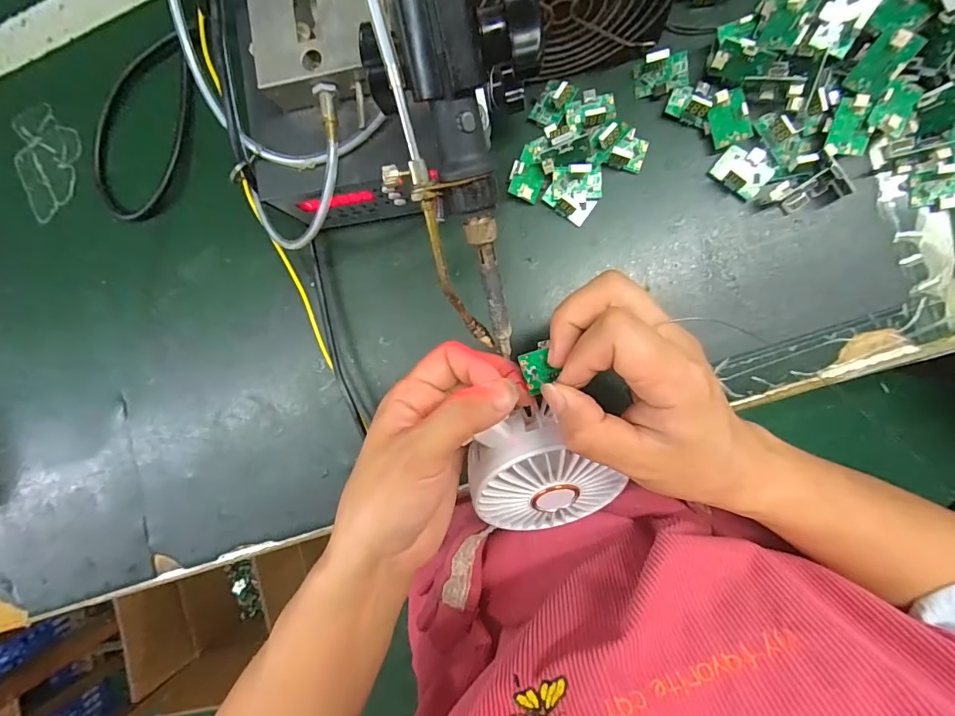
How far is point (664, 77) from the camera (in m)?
0.276
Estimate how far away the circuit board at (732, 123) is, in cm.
27.6
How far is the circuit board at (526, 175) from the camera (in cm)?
29.8
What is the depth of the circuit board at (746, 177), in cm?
28.2
